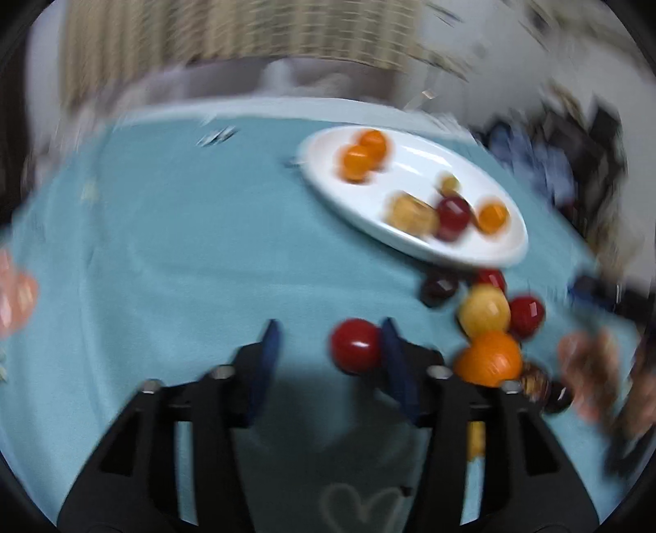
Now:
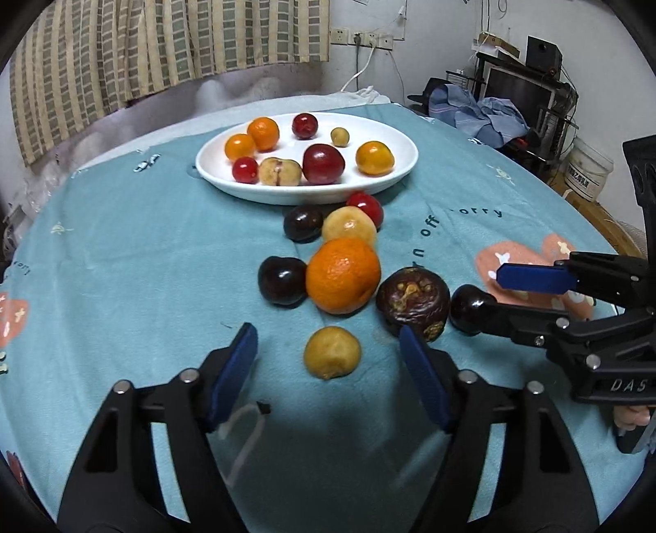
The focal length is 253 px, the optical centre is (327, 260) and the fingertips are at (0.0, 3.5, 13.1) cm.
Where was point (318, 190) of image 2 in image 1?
[458, 256]
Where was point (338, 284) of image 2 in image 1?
[498, 379]
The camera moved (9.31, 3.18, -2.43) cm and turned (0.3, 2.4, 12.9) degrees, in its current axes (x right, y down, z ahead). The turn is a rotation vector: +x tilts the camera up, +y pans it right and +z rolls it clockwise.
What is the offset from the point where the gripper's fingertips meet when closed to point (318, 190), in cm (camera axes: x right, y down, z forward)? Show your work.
In image 1: (458, 256)
Lens distortion: too large to triangulate
Depth ≈ 18.2 cm
Right of the camera = (x - centre x) * depth / focal length = (318 - 327) * 18.2 / 253 = -0.6 cm
Down from the camera = (y - centre y) * depth / focal length = (190 - 260) * 18.2 / 253 = -5.0 cm
From the fingertips = (right, down, depth) - fingertips = (-0.6, -5.0, 18.2) - (0.0, 3.5, 13.1) = (-0.6, -8.5, 5.1) cm
Is that point where the fingertips would close? no
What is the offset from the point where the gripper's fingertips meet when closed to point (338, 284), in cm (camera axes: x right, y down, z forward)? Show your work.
In image 1: (498, 379)
Lens distortion: too large to triangulate
Depth ≈ 12.6 cm
Right of the camera = (x - centre x) * depth / focal length = (338 - 327) * 12.6 / 253 = 0.5 cm
Down from the camera = (y - centre y) * depth / focal length = (284 - 260) * 12.6 / 253 = 1.2 cm
From the fingertips = (right, down, depth) - fingertips = (0.5, 1.2, 12.6) - (0.0, 3.5, 13.1) = (0.5, -2.3, -0.5) cm
Is that point where the fingertips would close? no
